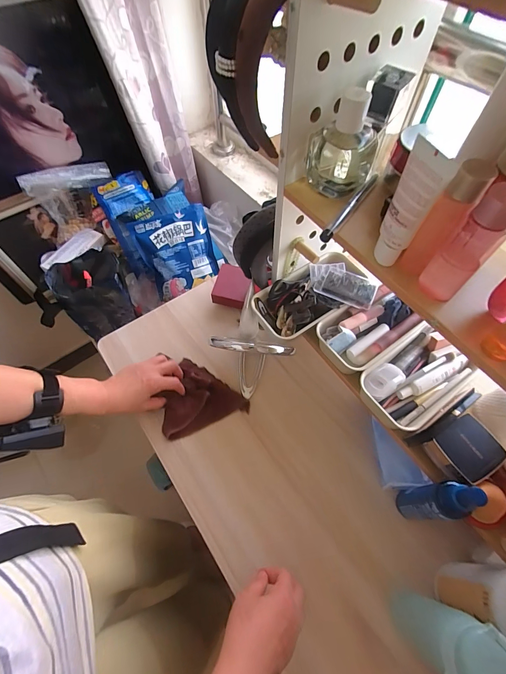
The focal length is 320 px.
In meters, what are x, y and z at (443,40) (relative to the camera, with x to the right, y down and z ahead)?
(0.262, -0.408, 0.436)

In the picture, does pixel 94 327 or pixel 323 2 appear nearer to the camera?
pixel 323 2

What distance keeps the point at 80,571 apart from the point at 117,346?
37.3 centimetres

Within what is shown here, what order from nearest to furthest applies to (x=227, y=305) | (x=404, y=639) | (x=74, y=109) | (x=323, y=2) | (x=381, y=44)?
(x=323, y=2)
(x=381, y=44)
(x=404, y=639)
(x=227, y=305)
(x=74, y=109)

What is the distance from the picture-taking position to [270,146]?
14.47 inches

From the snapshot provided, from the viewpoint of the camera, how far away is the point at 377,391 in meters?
0.451

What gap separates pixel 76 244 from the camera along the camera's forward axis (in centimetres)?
85.2

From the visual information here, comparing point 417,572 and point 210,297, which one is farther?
point 210,297

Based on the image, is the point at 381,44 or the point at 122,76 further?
the point at 122,76

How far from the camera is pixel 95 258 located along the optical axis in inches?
28.45

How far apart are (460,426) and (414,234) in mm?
277

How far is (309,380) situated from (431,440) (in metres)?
0.215

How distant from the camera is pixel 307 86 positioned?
12.14 inches

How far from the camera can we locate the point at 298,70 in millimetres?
292

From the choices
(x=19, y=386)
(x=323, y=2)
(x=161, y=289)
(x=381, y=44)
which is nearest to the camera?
(x=323, y=2)

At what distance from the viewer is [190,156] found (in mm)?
938

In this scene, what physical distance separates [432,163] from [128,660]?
68.0 cm

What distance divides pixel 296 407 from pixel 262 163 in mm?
759

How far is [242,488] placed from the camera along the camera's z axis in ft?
1.736

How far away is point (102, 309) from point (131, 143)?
1.948ft

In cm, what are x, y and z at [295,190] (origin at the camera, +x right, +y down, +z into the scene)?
(5.1, -17.6, 38.3)

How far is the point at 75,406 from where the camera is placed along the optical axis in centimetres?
44.7

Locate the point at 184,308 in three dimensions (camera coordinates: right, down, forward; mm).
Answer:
(-144, -60, 672)
